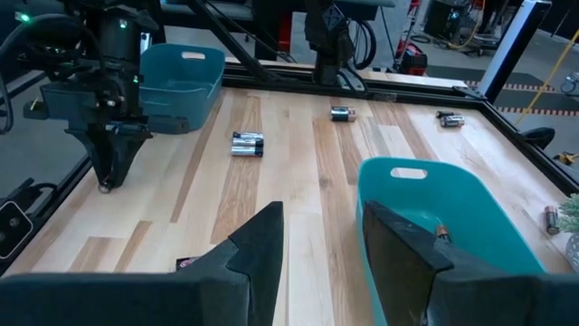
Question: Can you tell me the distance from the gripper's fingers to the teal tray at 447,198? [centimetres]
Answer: ~32.5 centimetres

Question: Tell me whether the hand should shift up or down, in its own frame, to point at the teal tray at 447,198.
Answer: down

